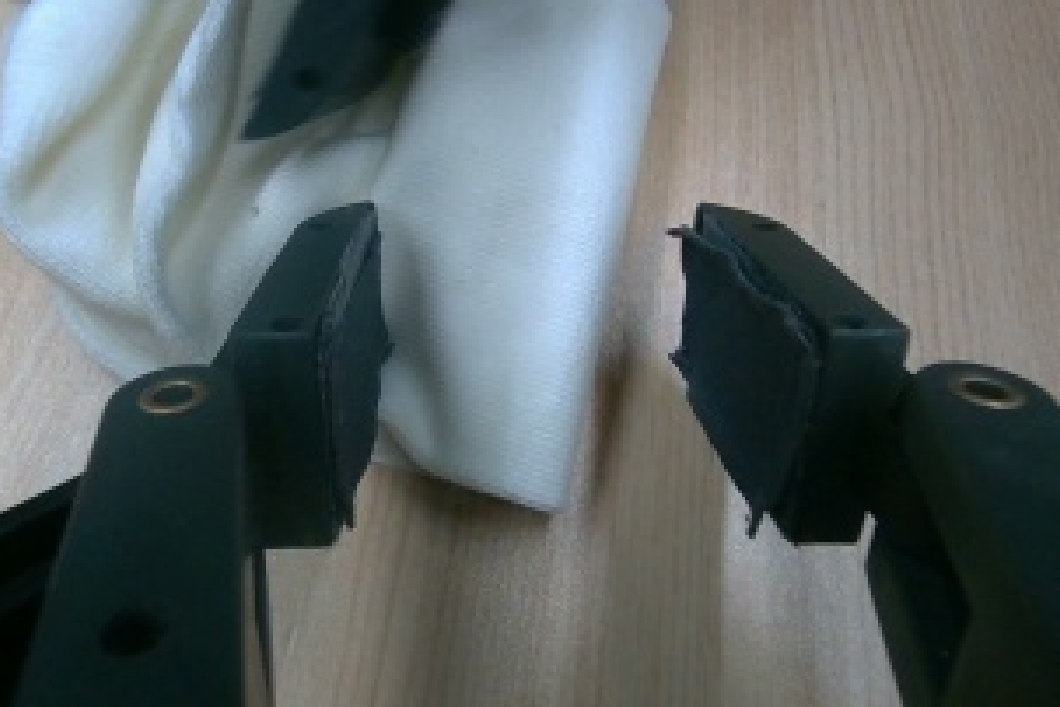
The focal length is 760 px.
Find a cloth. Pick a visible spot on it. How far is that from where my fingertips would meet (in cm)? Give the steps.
Where the fingertips would meet: pixel (520, 254), depth ≈ 10.8 cm
Cloth: pixel (148, 208), depth ≈ 8.1 cm
Ahead = object depth - fingertip depth = 8.1 - 10.8 = -2.7 cm
Right of the fingertips ≈ -4.1 cm
Down from the fingertips ≈ -0.4 cm
Distance = √(ahead² + right² + down²) = √((-2.7)² + (-4.1)² + (-0.4)²) = 4.9 cm
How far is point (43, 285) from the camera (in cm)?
11.9
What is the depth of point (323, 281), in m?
0.073
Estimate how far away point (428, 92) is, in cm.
9.6
